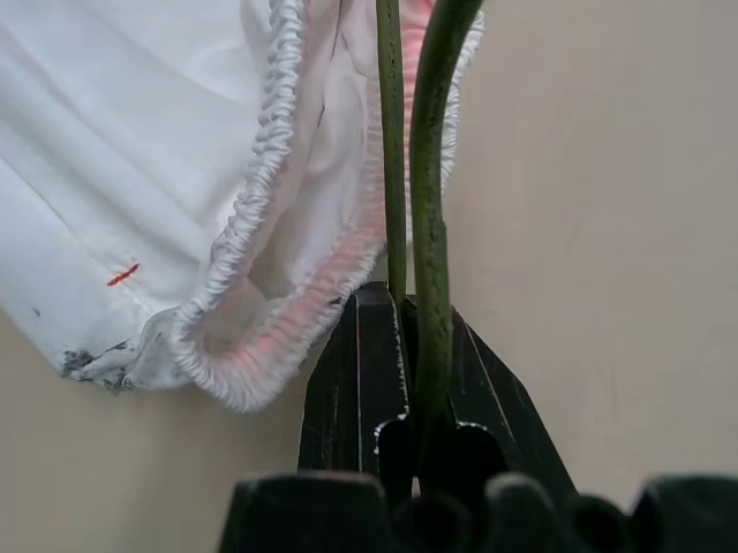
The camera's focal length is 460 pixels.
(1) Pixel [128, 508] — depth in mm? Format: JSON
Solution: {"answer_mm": 110}
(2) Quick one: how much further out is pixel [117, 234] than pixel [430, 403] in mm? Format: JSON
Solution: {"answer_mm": 55}
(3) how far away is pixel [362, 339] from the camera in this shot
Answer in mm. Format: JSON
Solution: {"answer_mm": 70}
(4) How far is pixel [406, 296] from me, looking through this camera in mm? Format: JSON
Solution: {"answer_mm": 83}
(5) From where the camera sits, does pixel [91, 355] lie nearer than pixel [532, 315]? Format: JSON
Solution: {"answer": true}
